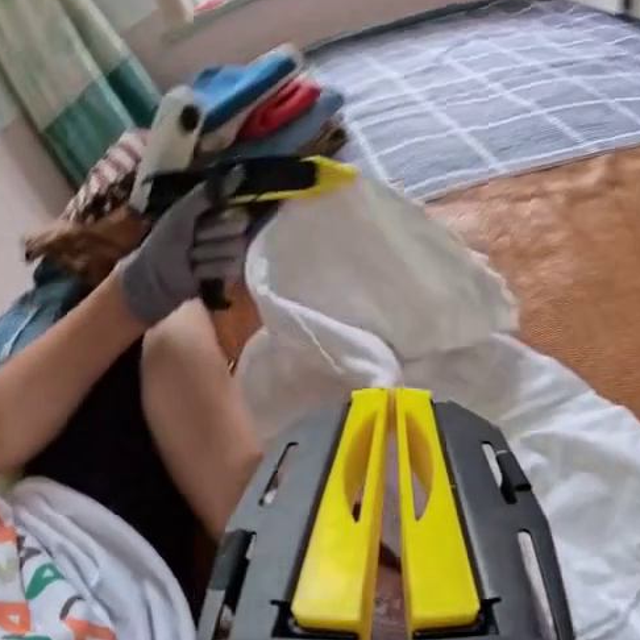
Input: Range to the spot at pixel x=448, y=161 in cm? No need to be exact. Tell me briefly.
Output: Looks like 82 cm.
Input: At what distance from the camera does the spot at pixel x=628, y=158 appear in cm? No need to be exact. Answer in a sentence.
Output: I'd say 63 cm.
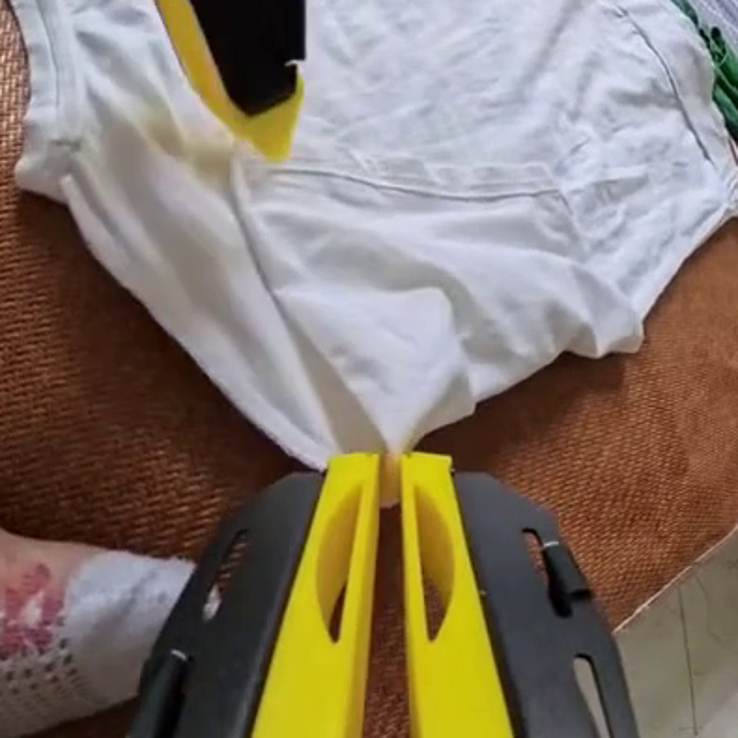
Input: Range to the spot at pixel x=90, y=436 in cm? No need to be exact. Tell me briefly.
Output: Looks like 24 cm.
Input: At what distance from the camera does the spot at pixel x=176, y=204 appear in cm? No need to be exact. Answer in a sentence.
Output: I'd say 27 cm.
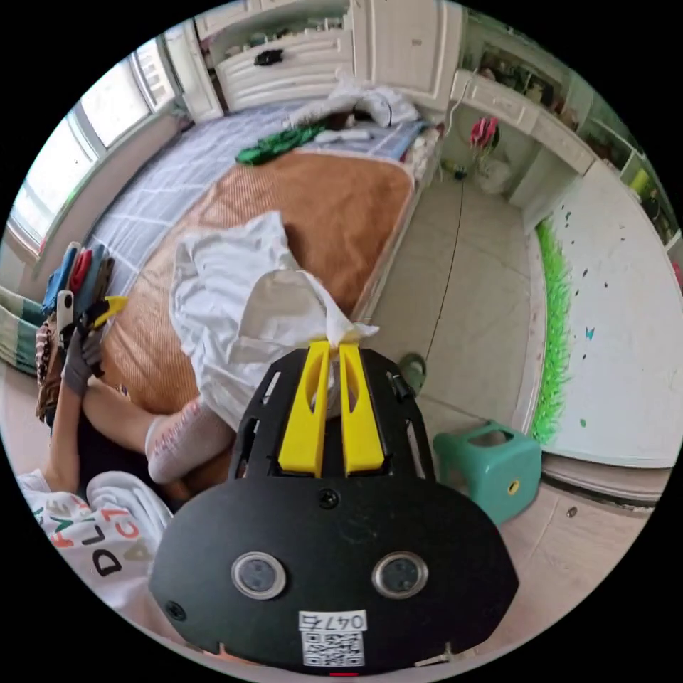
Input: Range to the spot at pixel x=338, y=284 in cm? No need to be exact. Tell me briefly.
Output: Looks like 44 cm.
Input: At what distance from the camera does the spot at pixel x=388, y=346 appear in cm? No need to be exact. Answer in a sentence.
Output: I'd say 108 cm.
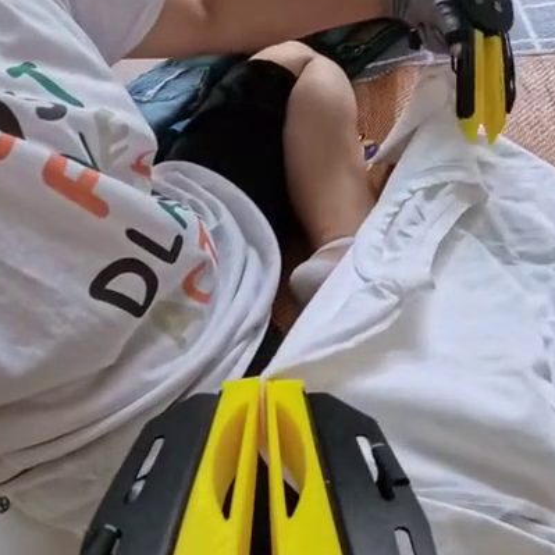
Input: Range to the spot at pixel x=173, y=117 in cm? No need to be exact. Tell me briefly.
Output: Looks like 87 cm.
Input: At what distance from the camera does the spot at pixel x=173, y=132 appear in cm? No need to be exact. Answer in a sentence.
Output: I'd say 83 cm.
